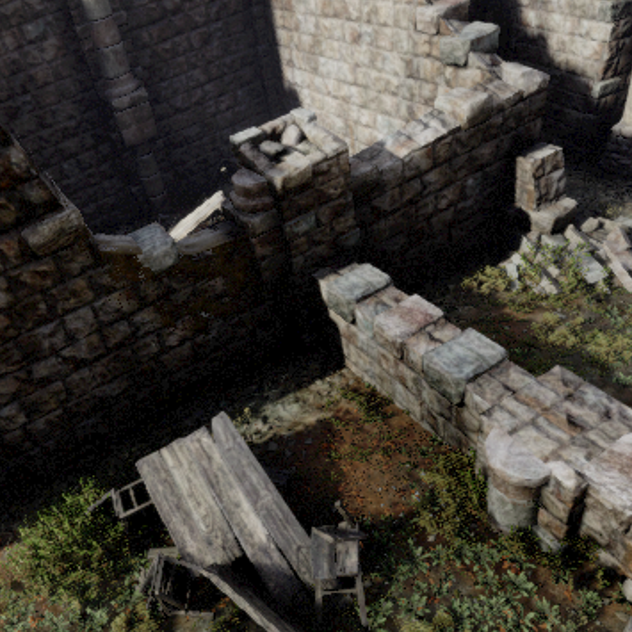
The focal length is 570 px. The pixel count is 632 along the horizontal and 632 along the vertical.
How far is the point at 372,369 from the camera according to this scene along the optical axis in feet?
30.1

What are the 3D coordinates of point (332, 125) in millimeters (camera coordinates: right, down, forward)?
(368, -5220, 16278)

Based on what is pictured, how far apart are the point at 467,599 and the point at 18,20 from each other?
15.6 metres

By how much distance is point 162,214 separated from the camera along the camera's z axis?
15.9 m

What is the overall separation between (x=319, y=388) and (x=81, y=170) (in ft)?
35.5

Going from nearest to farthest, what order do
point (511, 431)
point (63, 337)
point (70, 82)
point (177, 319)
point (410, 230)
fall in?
point (511, 431), point (63, 337), point (177, 319), point (410, 230), point (70, 82)

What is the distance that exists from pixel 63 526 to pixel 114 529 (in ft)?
2.29

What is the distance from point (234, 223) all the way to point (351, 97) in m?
7.25

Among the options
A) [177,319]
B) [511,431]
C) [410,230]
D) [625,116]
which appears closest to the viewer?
[511,431]

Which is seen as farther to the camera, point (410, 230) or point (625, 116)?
point (625, 116)

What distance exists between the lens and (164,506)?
23.9 feet

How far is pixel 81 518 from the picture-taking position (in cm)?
728

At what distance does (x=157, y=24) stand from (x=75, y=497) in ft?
42.9

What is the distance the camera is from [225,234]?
9257 millimetres

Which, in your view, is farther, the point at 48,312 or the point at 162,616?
the point at 48,312

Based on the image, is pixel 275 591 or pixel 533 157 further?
pixel 533 157

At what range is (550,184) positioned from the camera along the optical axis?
11.7m

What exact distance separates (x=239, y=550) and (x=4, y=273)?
4.69 m

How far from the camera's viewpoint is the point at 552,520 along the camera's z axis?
6.37m

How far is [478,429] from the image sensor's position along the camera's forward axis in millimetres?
7326

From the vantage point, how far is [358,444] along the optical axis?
27.9 ft

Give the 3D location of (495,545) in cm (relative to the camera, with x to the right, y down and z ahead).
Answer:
(212, 277, 684)

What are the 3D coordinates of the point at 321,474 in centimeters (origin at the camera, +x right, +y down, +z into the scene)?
(5, 225, 792)
